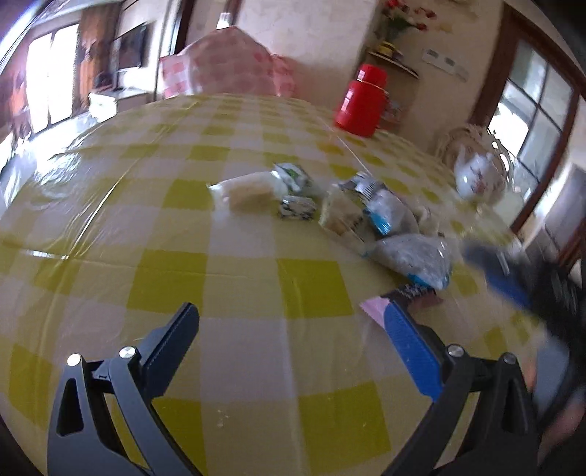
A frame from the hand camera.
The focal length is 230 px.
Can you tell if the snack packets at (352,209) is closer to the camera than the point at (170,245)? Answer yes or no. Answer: No.
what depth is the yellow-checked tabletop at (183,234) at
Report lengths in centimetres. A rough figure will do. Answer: ~18 cm.
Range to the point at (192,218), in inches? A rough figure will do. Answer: ~8 in.
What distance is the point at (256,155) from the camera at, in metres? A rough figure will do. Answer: ~0.33 m.
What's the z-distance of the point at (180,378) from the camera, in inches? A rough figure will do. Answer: ~4 in.
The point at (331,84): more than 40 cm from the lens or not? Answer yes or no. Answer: Yes.
